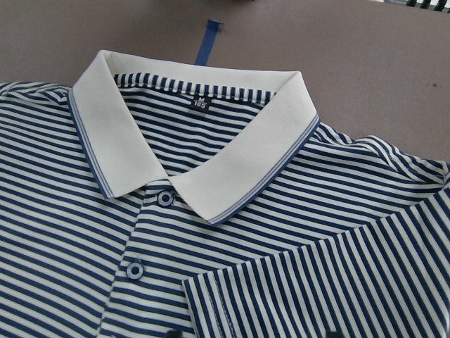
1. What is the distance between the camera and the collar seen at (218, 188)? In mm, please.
I'd estimate 225 millimeters.
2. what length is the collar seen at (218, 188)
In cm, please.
16.2 centimeters or so.
